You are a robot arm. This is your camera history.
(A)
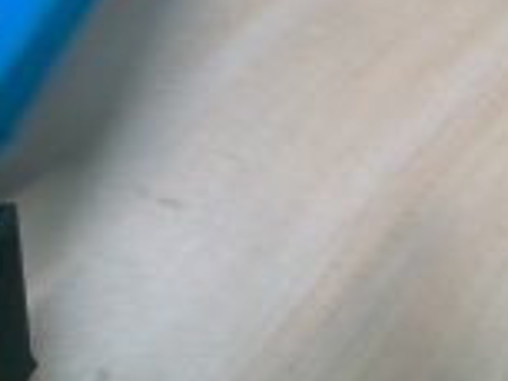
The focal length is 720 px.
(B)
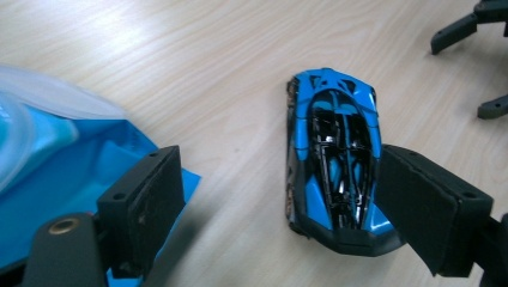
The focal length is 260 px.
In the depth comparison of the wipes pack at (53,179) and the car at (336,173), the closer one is the wipes pack.
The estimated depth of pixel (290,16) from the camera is 11.0 in.
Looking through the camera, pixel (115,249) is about 2.6 in away.
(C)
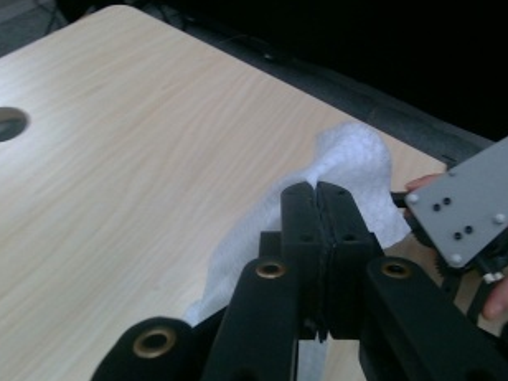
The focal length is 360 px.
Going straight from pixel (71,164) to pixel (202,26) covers 50.5 in.
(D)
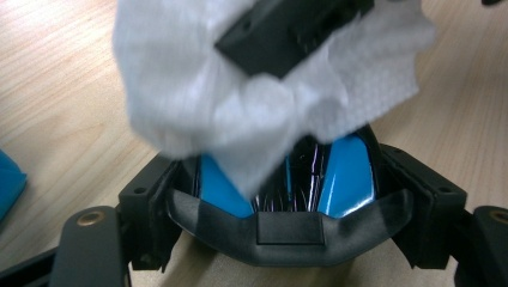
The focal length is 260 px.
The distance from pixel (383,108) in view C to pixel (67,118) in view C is 50.9 in.
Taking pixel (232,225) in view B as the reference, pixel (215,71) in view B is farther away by 2.5 in.
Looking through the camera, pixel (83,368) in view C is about 10.1 in away.
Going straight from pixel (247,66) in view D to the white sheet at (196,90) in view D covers 0.6 in.
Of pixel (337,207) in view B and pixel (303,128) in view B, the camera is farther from pixel (303,128) in view B.
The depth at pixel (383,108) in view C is 56.1 in.
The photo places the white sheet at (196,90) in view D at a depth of 2.6 in.
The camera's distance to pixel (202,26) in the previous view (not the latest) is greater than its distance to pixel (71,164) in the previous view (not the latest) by 43.8 in.
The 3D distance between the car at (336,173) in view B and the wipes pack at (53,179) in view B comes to 5.8 in.
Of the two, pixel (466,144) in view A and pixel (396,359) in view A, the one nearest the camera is pixel (396,359) in view A.
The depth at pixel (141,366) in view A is 4.3 in.
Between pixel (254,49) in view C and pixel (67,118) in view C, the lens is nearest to pixel (67,118) in view C.
